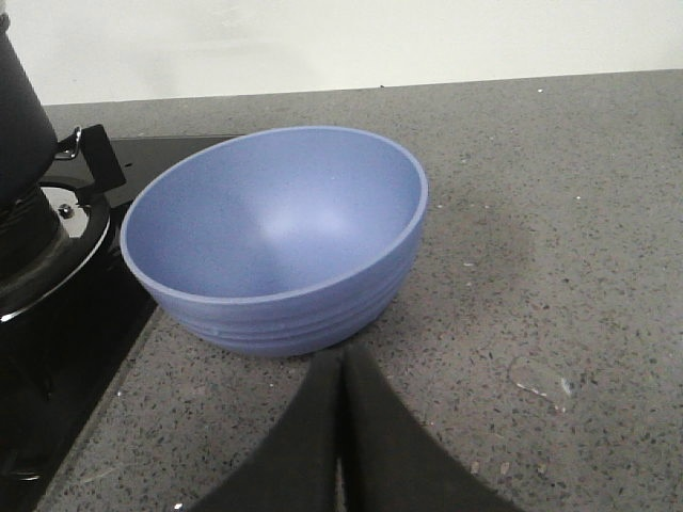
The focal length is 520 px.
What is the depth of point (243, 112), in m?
0.521
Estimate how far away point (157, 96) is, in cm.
57.1
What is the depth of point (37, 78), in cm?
57.0
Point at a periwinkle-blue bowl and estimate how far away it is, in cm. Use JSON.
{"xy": [273, 240], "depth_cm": 32.7}
